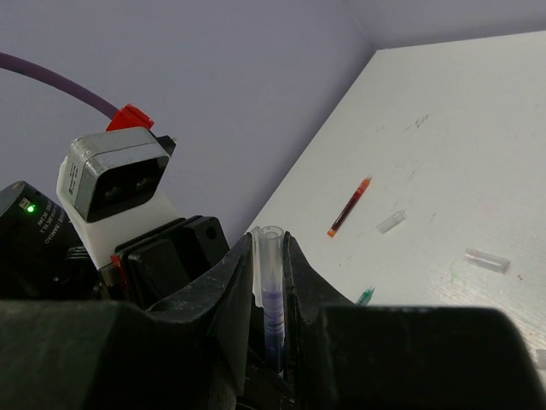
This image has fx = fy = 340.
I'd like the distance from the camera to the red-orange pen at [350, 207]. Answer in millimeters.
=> 559 millimeters
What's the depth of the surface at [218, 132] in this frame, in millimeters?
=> 686 millimeters
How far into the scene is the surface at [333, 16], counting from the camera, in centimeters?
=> 72.7 centimeters
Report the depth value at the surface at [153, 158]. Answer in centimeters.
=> 16.9 centimeters
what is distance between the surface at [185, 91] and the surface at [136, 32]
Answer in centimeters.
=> 12.5 centimeters
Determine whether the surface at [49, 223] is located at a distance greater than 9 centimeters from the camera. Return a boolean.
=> true
